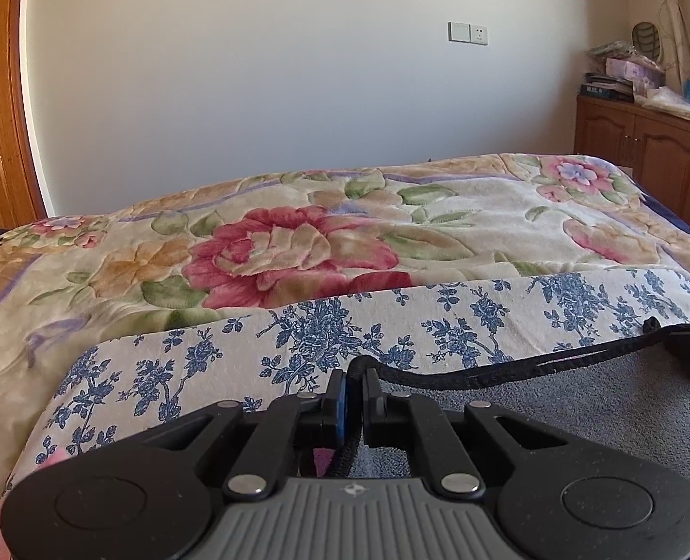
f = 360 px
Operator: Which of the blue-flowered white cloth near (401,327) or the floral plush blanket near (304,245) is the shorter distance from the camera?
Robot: The blue-flowered white cloth
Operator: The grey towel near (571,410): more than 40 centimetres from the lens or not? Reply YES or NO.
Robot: NO
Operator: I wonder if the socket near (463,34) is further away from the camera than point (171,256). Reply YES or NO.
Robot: YES
